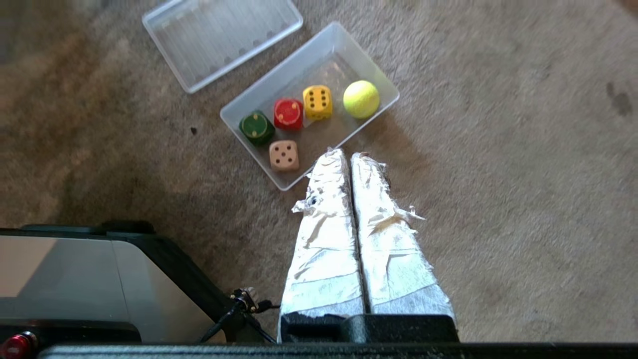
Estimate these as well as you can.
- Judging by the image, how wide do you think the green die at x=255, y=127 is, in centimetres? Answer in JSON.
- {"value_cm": 5.0}
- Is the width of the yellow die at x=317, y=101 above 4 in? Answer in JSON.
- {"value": false}
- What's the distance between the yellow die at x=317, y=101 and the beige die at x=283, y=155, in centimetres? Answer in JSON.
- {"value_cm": 11.4}
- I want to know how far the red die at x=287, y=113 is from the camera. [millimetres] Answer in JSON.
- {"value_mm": 579}
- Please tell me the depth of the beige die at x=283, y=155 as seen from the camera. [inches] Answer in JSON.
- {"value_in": 22.6}
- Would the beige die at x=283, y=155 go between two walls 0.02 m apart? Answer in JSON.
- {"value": false}
